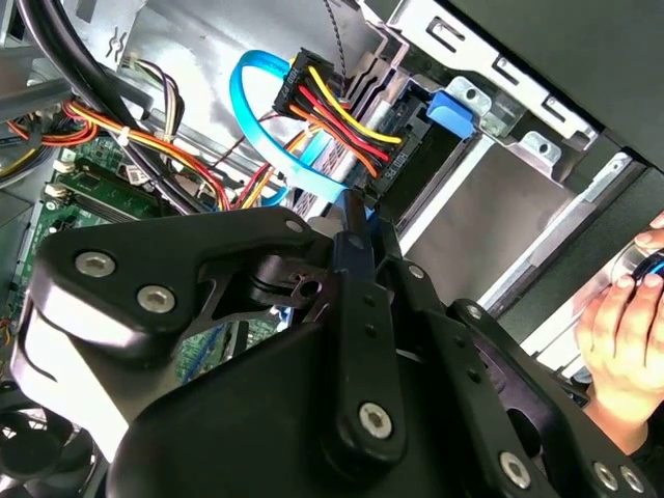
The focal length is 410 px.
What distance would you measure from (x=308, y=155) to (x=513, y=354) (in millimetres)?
161

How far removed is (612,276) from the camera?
1.223 ft

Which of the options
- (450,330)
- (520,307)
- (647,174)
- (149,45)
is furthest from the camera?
(149,45)

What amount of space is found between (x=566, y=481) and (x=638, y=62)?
120mm

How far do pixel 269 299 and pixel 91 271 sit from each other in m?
0.05

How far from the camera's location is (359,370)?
0.07 metres

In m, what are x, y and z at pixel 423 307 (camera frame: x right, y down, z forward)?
(0.024, 0.016, 0.107)

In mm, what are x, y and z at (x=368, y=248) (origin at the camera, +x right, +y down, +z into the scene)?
(11, 1, 118)

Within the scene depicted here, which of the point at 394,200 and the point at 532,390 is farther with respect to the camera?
the point at 394,200

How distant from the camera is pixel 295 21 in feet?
0.86

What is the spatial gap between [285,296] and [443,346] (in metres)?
0.04

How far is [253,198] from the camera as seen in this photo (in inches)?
9.70

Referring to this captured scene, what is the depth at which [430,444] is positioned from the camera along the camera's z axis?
0.240 feet

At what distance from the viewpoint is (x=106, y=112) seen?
0.638 feet

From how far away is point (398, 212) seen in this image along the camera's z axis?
0.17m

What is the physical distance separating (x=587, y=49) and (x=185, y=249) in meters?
0.13

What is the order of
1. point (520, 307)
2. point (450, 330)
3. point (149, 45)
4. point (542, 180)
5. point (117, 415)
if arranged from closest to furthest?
point (117, 415), point (450, 330), point (520, 307), point (542, 180), point (149, 45)

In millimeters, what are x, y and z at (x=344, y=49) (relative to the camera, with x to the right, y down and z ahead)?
(9, -131, 271)

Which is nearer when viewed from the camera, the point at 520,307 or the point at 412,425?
the point at 412,425

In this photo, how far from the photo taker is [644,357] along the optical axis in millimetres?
351

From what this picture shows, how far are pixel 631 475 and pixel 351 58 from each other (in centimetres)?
26.2

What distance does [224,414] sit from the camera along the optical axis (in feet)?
0.20
